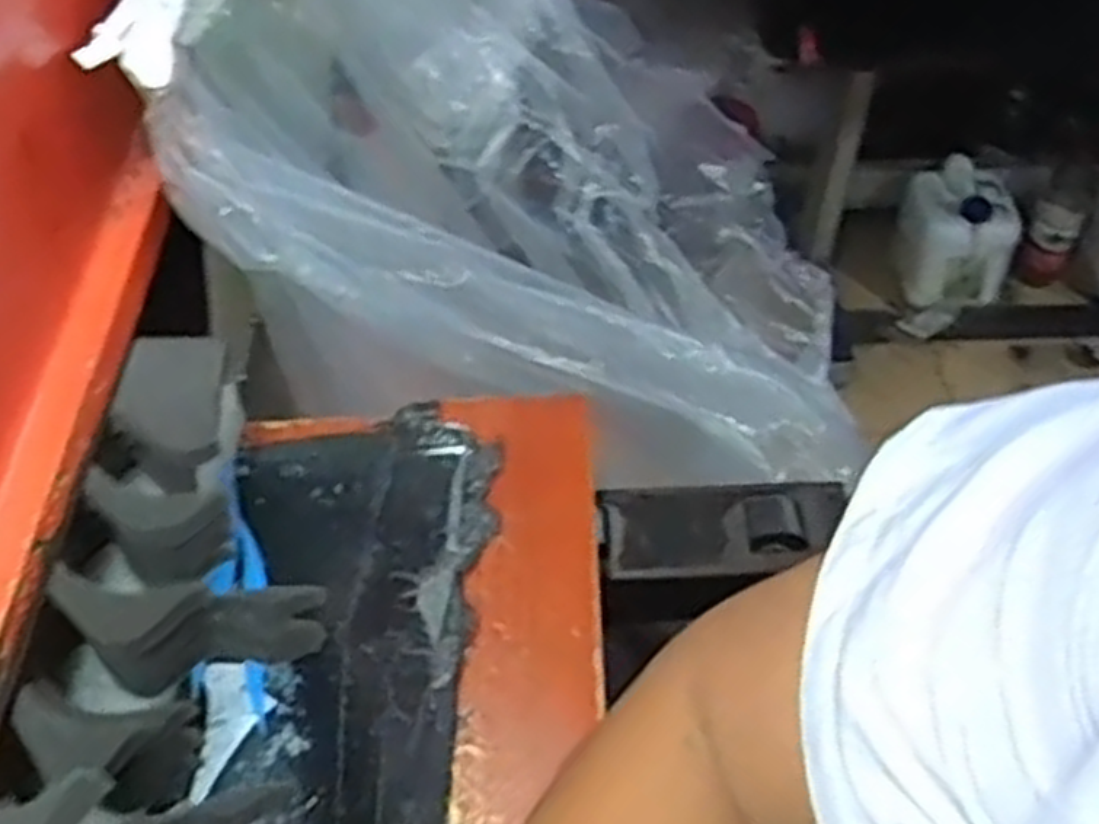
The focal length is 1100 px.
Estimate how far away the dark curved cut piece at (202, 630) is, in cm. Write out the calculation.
Endpoints: (48, 601), (323, 624)
Real span ≈ 13.3 cm
Apparent span = √((323 − 48)² + (624 − 601)²) = 276 px
Distance = focal length × real span / apparent span = 1100 × 13.3 / 276 = 53.0 cm
